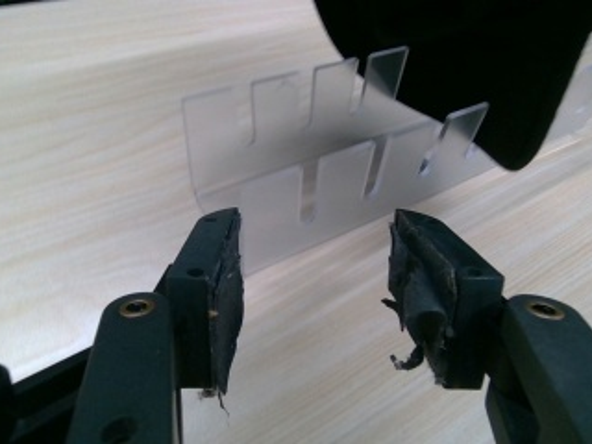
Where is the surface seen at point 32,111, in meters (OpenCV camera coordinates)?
(-0.191, -0.080, 0.283)

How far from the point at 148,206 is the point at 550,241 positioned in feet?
0.82

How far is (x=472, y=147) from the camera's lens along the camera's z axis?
24.3 centimetres

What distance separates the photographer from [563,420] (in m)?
0.05

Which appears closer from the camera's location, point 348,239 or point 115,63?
point 348,239

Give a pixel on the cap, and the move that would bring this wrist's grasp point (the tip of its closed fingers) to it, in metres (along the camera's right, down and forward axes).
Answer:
(463, 63), offset (0.083, -0.092, 0.102)

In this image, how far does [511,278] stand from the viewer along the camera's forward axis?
233 millimetres

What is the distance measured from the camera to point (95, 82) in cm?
31.2

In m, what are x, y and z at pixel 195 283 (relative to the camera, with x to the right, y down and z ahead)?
(-0.018, 0.011, 0.073)

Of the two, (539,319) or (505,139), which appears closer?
(539,319)

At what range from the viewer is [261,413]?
0.17m

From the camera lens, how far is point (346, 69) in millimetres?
231

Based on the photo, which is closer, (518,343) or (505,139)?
(518,343)

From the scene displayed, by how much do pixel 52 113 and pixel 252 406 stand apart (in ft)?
0.81

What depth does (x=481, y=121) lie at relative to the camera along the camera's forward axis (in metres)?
0.22

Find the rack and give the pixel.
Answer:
(298, 158)

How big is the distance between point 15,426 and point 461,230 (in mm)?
244

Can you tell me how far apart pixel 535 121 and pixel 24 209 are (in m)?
0.28

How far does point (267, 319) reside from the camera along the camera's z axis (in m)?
0.20
